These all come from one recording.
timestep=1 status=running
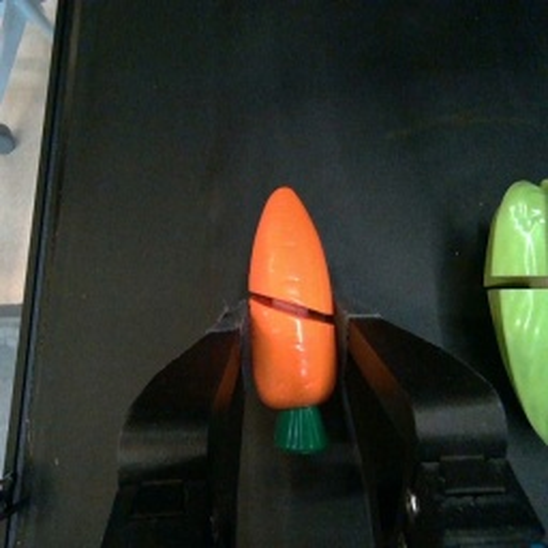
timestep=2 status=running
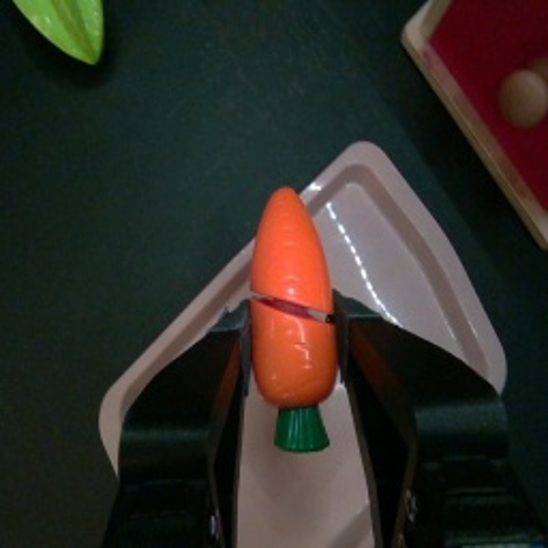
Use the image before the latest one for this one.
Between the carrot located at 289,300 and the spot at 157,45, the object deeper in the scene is the spot at 157,45.
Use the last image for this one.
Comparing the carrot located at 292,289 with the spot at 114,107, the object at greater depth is the spot at 114,107.
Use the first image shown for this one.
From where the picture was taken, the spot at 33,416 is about 6.9 inches away.
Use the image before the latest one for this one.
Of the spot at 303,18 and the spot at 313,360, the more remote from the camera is the spot at 303,18.
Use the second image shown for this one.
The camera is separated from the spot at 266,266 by 5.3 inches.
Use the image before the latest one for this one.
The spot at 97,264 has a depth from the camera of 7.5 inches.
